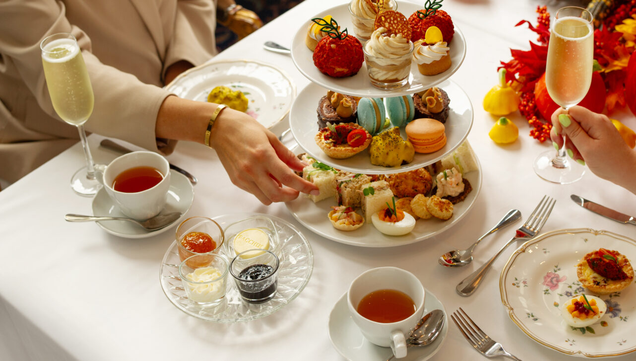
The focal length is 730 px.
* **bigger (the silver spoon @ (146, 223) or the champagne flute @ (566, 83)):** The champagne flute.
* **the white saucer @ (133, 230) range from camera:** 90 cm.
* **true width of the champagne flute @ (566, 83):** 5 cm.
* **length of the white saucer @ (133, 230):** 13 cm.
* **the middle tier plate @ (362, 159) overall length:** 22 cm.
